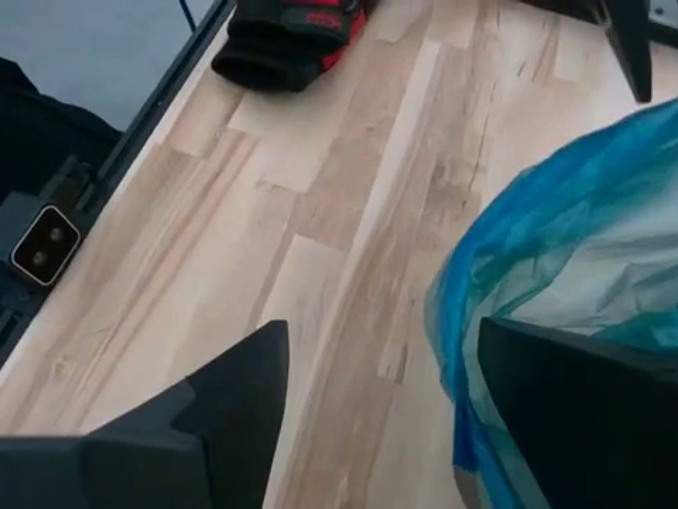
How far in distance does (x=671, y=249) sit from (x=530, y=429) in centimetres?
8.9

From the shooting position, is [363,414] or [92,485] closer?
[92,485]

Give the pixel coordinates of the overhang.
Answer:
(620, 241)

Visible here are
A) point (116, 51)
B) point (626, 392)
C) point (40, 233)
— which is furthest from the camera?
point (116, 51)

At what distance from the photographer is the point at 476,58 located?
44.3 cm

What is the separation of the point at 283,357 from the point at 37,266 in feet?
0.844

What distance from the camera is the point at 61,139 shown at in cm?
50.4

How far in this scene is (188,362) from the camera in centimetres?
29.9

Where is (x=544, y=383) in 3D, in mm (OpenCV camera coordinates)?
(34, 22, 76)

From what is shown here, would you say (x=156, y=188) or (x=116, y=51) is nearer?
(x=156, y=188)

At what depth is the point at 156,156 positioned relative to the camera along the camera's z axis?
14.29 inches

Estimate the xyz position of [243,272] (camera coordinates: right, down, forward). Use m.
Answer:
(-0.069, 0.013, 0.329)

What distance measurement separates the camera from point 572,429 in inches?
2.64

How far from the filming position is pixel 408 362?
1.029 ft

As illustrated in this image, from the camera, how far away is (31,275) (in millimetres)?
283

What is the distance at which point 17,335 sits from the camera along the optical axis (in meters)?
0.294

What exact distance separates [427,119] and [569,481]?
0.373 m

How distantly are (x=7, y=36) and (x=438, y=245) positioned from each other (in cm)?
171.0
